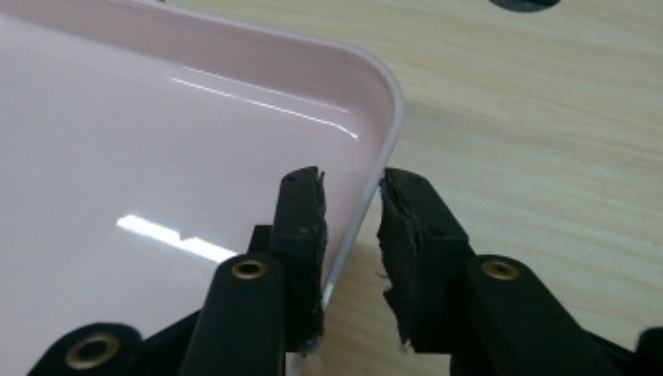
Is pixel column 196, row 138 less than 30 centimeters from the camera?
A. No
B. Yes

B

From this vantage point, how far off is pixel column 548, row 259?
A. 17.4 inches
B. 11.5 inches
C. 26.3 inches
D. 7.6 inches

D

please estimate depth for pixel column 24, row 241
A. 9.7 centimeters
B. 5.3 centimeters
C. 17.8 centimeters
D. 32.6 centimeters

C

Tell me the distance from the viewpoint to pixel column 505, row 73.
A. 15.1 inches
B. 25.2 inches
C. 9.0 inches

C

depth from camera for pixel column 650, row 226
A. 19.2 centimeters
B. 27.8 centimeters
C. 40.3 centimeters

A

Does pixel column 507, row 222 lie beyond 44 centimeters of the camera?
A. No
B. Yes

A

